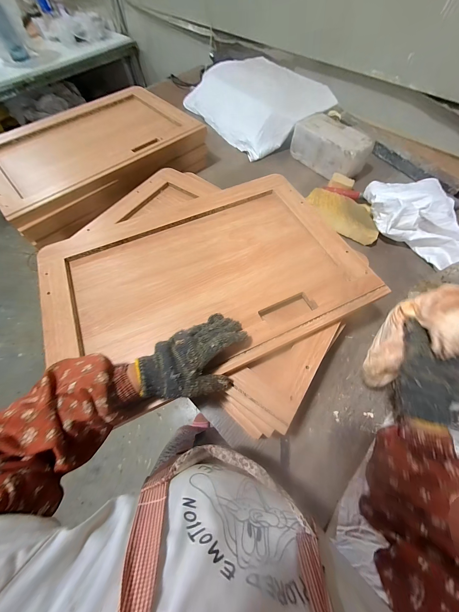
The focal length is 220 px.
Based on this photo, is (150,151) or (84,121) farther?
(84,121)

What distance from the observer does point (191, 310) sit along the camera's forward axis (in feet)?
1.279

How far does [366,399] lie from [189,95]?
1.245 meters

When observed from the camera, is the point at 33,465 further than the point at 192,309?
No

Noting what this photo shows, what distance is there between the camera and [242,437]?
39.4cm

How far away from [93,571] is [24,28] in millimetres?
2098

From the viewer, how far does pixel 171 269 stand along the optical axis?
424 millimetres

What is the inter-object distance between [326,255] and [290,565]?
432 millimetres

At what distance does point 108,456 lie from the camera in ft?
3.478

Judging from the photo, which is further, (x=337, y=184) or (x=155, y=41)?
(x=155, y=41)

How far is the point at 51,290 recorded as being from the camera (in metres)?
0.389

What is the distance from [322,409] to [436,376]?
0.212m

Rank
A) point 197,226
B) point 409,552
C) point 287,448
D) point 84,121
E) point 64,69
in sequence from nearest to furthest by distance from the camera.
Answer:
point 409,552 < point 287,448 < point 197,226 < point 84,121 < point 64,69

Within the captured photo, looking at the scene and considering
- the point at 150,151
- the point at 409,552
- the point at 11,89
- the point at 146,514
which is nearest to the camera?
the point at 146,514

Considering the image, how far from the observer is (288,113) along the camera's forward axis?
711 mm

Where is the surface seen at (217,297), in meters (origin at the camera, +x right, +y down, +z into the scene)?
(-0.022, -0.016, 0.404)

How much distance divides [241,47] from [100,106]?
713 mm

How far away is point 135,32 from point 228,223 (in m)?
1.647

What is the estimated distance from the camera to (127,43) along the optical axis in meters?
1.294

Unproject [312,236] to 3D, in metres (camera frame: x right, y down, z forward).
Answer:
(0.174, -0.145, 0.450)

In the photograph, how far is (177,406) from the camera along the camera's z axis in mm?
1197

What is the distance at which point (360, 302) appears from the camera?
15.12 inches

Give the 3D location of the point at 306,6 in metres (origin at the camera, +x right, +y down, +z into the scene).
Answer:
(0.323, -1.255, 0.905)
